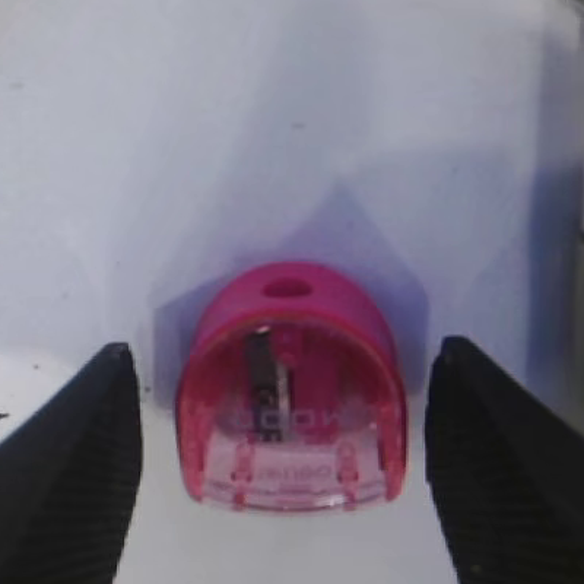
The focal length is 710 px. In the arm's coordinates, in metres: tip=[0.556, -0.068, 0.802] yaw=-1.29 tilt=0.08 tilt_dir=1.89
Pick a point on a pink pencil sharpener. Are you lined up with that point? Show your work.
Pink pencil sharpener: at (291, 402)
Going straight down, the gripper lands at: (278, 360)
Offset right in the image ≈ 0.003 m
Offset up in the image ≈ -0.001 m
Image right, in the arm's axes = (cos(yaw), sin(yaw)) = (cos(-1.29), sin(-1.29)) = (0.277, -0.961)
Image up, in the arm's axes = (-sin(yaw), cos(yaw)) = (0.961, 0.277)
Move = offset right × image right + offset up × image up = 0.003 × (0.277, -0.961) + (-0.001) × (0.961, 0.277) = (0.000, -0.003) m
New position = tip + move = (0.556, -0.068) + (0.000, -0.003) = (0.556, -0.071) m
Length of the move = √(0.000² + (-0.003)²) = 0.003 m
Lined up (within 0.02 m)? 0.003 < 0.02, so yes
